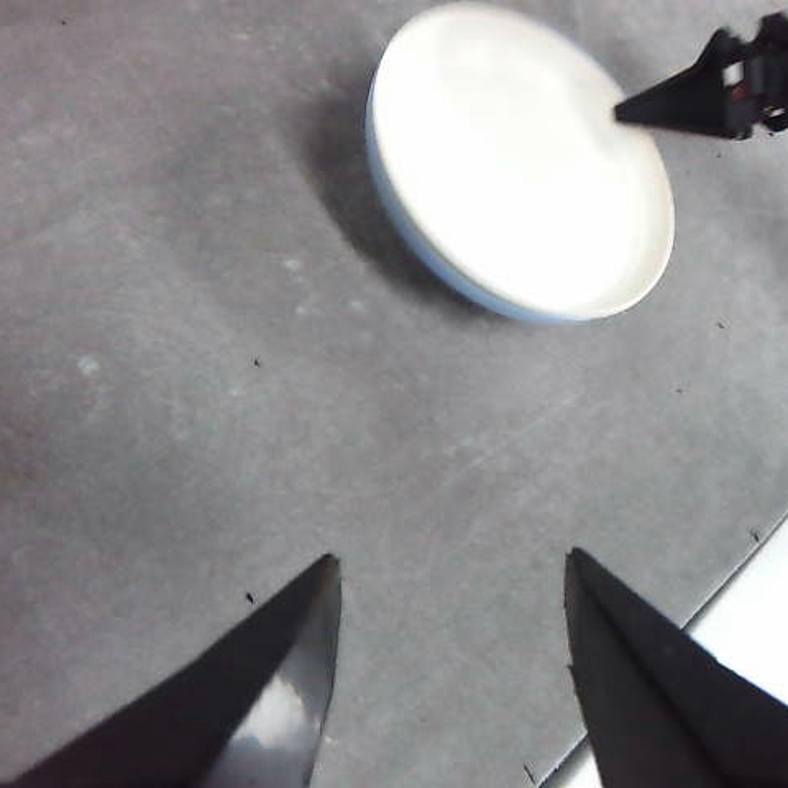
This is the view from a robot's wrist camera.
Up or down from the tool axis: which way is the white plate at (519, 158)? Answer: Up.
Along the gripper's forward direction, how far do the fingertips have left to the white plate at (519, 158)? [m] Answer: Approximately 0.402 metres.
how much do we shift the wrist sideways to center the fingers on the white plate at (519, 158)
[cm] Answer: 4.0 centimetres right.
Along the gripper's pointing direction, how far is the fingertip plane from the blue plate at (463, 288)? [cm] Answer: Approximately 31.7 centimetres.
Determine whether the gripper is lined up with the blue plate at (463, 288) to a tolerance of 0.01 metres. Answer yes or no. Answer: No.
